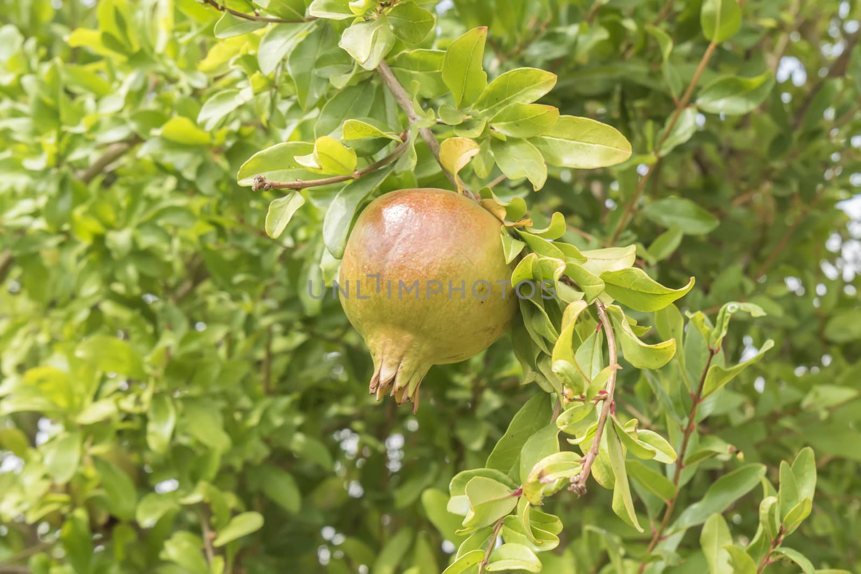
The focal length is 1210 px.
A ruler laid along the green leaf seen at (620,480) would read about 4.3 centimeters.
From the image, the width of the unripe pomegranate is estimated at 7.4 centimeters.
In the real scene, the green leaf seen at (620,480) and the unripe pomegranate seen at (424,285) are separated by 11.1 centimeters, point to point.
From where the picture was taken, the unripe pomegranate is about 49.6 centimeters away.
